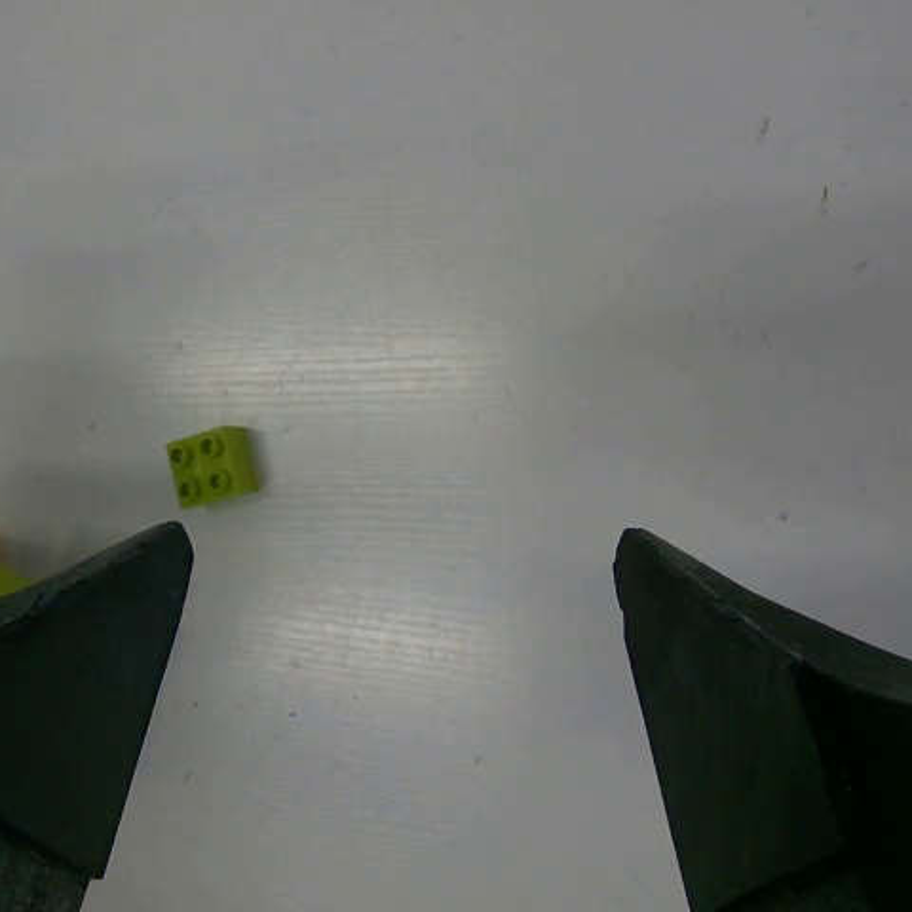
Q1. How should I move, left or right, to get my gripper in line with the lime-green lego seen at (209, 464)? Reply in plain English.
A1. To line up with the lime-green lego seen at (209, 464), the gripper must shift left.

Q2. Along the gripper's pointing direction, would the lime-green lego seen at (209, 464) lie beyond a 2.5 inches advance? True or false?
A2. True

